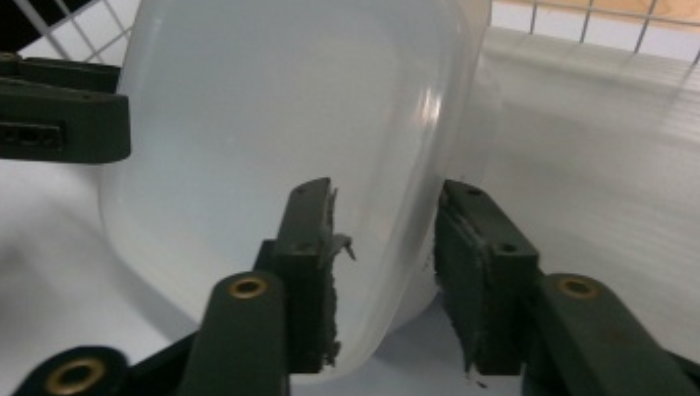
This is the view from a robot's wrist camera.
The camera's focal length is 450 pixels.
The container near (274, 101) lies at a distance from pixel (327, 109) of about 1 inch.
Depth-wise, of the container near (274, 101) and pixel (578, 43), the nearer is the container near (274, 101).
Relative to pixel (327, 109), pixel (596, 125) is further back by 3 inches.
Relative to the camera, pixel (298, 264) sits at a depth of 3 inches.
The range from the camera to pixel (292, 260) is 3 inches.
From the lens, pixel (488, 384) is about 6 inches away.
The distance between the camera and pixel (690, 319) comes out to 6 inches.
